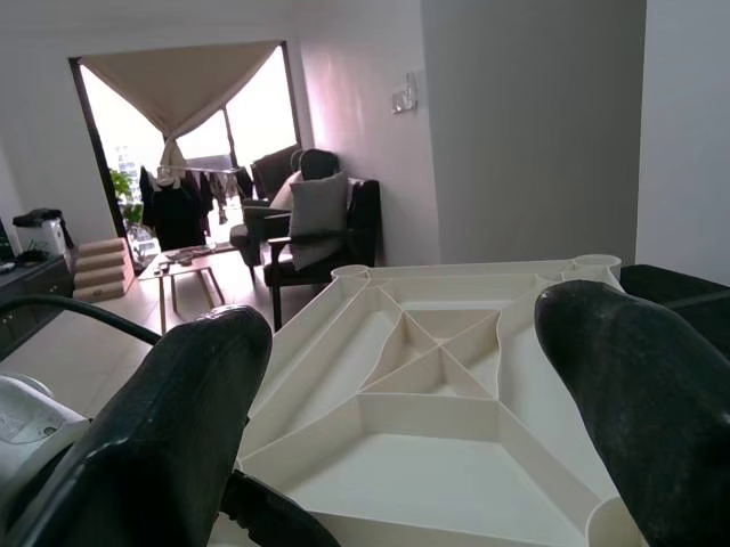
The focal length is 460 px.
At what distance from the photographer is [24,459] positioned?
17.9 centimetres

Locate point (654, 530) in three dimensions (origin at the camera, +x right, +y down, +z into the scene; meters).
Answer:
(0.044, 0.040, 0.070)

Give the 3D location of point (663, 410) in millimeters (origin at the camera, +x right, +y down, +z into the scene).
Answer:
(41, 20, 63)

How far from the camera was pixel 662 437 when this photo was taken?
0.064m

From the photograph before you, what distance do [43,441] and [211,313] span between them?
15.1cm

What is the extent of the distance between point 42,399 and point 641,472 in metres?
0.229

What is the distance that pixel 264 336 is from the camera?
0.098m

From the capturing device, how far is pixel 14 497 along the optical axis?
0.174m

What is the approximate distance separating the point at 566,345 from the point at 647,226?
35.22 inches

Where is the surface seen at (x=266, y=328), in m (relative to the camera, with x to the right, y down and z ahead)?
(-0.022, 0.014, 0.100)

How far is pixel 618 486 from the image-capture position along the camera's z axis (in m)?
0.078

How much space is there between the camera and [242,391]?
8.4 centimetres

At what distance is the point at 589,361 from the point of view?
0.266 feet

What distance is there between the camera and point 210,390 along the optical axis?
0.070m

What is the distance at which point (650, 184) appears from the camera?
0.816m
